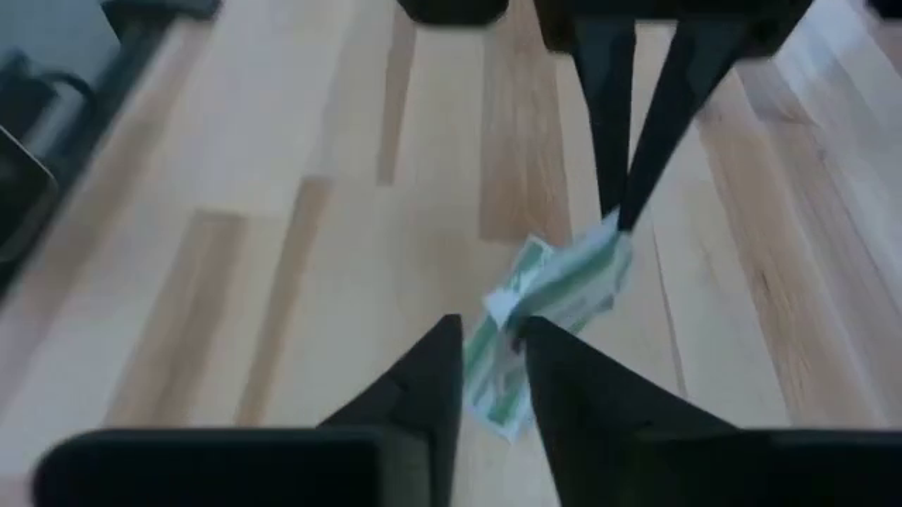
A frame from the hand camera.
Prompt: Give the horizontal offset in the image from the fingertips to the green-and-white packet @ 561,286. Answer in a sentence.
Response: I need to move sideways to line up with the green-and-white packet @ 561,286, and the move is 18 mm to the right.

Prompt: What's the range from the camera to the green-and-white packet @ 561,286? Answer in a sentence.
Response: The distance from the camera to the green-and-white packet @ 561,286 comes out to 119 mm.

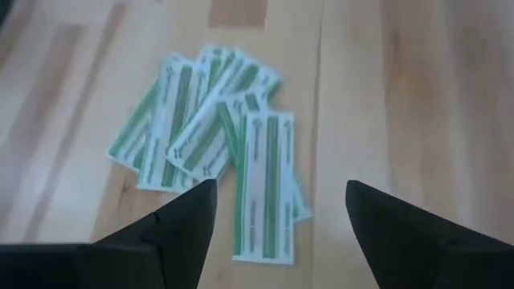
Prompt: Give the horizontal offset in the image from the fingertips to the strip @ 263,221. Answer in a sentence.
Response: I need to move sideways to line up with the strip @ 263,221, and the move is 8 mm to the left.

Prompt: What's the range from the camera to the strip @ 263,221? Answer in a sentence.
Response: The distance from the camera to the strip @ 263,221 comes out to 154 mm.

